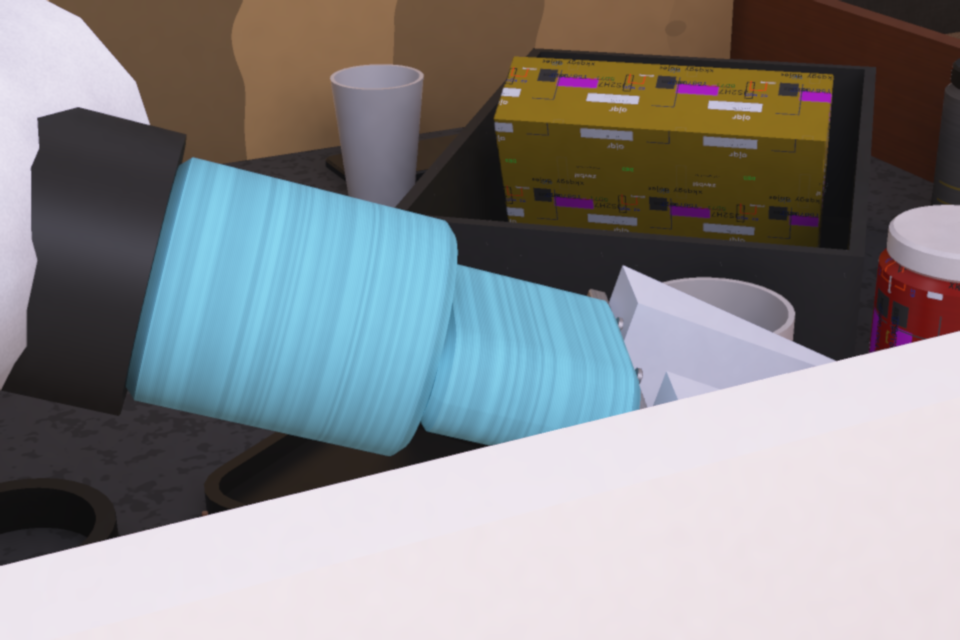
Q1. Could you work out the distance between the spot at (x=166, y=191) and the cup near (x=378, y=129) in centimeters? Reply in plain English.
A1. They're about 76.3 centimeters apart.

Q2. If I'm looking through this camera, how far away is the spot at (x=335, y=145) in centimeters? Reply in plain English.
A2. That's 134.1 centimeters.

Q3. For the log: distance between the spot at (x=248, y=491) and the box near (x=665, y=149) in centimeters? Reply in plain English.
A3. Somewhere around 32.9 centimeters.

